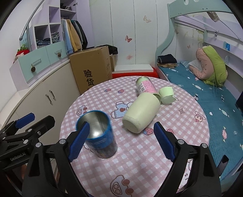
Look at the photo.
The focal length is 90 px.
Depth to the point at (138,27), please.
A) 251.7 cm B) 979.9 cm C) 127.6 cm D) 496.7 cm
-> C
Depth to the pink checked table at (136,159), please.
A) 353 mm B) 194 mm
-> B
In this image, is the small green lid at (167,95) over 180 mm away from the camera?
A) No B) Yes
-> B
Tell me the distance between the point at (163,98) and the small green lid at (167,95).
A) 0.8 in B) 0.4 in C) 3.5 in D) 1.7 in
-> A
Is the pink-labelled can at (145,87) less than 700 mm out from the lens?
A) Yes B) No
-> A
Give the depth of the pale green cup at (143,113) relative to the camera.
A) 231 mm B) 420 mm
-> A
